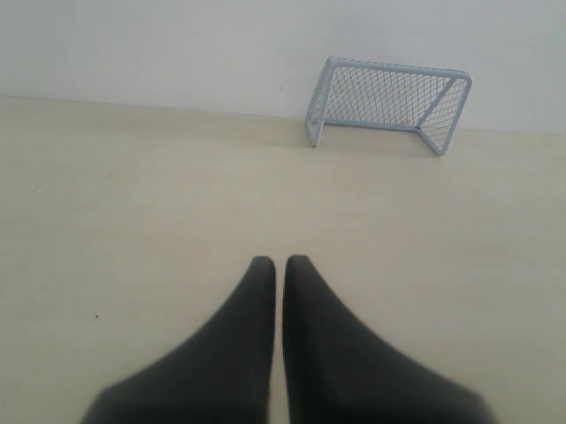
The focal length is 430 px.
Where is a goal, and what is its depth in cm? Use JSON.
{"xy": [386, 102], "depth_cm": 68.5}
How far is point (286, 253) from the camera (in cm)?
41.2
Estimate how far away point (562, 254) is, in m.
0.469
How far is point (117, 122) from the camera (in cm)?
59.9
